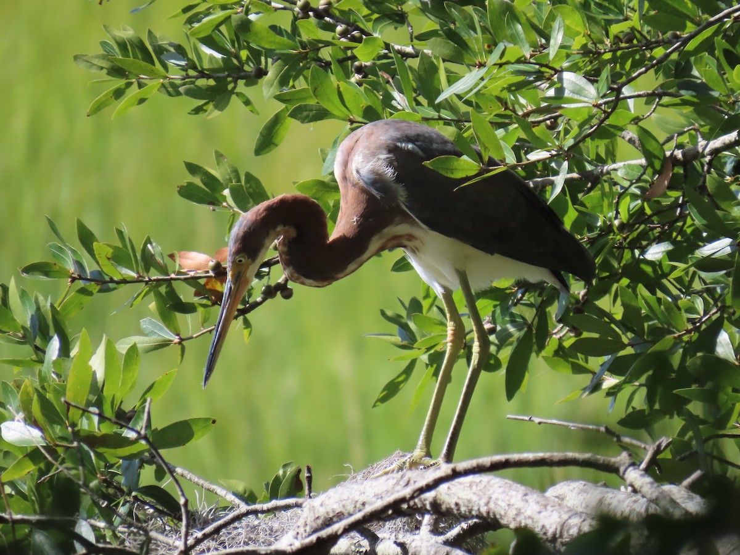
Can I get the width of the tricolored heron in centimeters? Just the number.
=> 25.5
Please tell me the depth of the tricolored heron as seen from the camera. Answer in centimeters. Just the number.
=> 91.1
